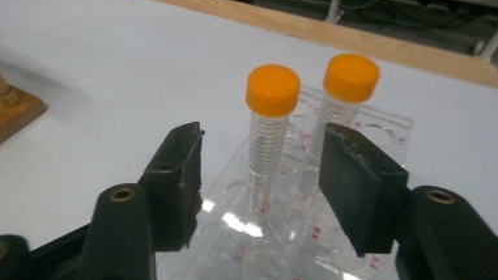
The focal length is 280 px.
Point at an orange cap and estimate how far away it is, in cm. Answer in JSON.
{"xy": [273, 81], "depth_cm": 10.9}
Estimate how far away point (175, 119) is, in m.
0.266
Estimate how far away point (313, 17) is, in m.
1.697
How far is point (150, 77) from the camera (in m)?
0.310
